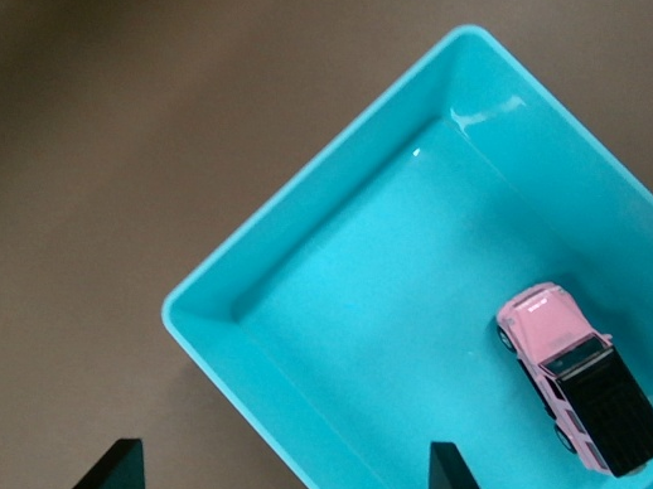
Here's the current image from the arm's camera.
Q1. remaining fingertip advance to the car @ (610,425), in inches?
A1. 5.0 inches

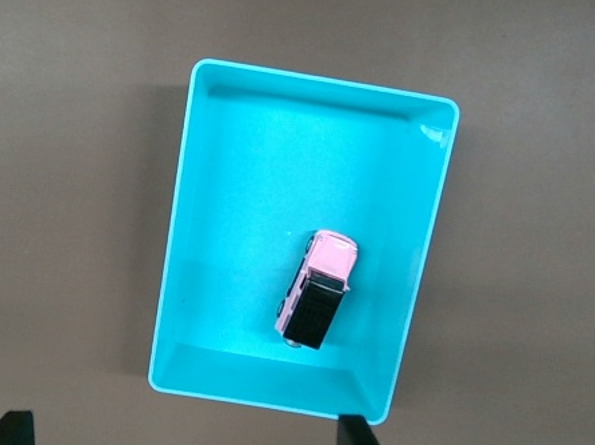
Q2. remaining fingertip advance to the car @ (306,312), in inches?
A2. 14.7 inches

